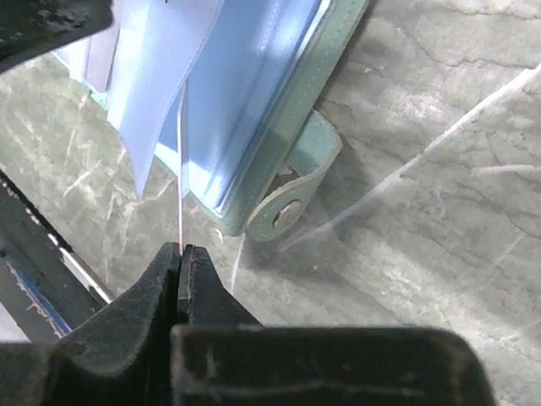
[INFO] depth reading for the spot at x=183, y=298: 9.9 centimeters
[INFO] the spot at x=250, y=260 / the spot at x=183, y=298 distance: 10.5 centimeters
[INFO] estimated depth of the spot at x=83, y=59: 21.9 centimeters
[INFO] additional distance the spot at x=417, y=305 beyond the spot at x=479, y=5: 3.6 centimeters
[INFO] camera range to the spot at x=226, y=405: 3.1 centimeters
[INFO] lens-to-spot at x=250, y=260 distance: 20.4 centimeters
